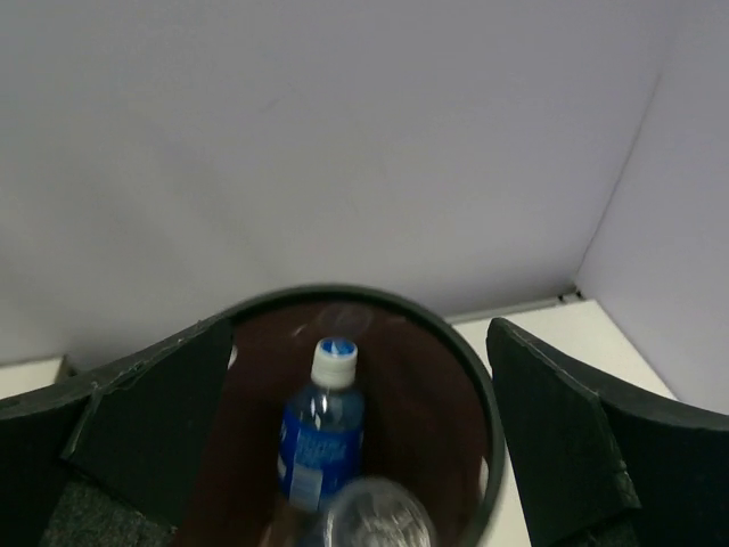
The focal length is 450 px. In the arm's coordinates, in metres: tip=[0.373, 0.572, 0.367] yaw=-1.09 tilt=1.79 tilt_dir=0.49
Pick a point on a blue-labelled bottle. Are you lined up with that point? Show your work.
Blue-labelled bottle: pixel (320, 449)
Where the gripper would land if lowered straight down: (360, 498)
Error right in the image ≈ -0.028 m
Error up in the image ≈ 0.051 m
Image right, in the arm's axes = (cos(yaw), sin(yaw)) = (cos(-1.09), sin(-1.09)) = (0.462, -0.887)
Image up, in the arm's axes = (-sin(yaw), cos(yaw)) = (0.887, 0.462)
Move = error right * image right + error up * image up = -0.028 * (0.462, -0.887) + 0.051 * (0.887, 0.462) = (0.032, 0.048) m
New position = tip + move = (0.373, 0.572) + (0.032, 0.048) = (0.405, 0.620) m
Distance to move = sqrt(0.032^2 + 0.048^2) = 0.058 m
Lined up (within 0.02 m)? 0.058 >= 0.02, so no
